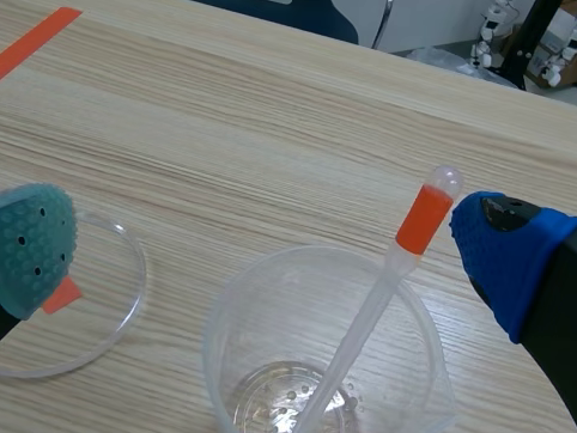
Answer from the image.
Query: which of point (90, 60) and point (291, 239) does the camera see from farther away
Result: Point (90, 60) is the farther one.
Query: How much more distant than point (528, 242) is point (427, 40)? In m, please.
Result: Something like 1.494 meters.
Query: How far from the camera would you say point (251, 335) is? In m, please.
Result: The camera is 0.197 meters from point (251, 335).
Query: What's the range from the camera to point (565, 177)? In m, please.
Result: Its depth is about 0.348 meters.
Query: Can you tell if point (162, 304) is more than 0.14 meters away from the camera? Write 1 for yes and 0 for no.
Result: 1
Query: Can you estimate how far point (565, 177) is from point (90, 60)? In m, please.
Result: My estimate is 0.379 meters.
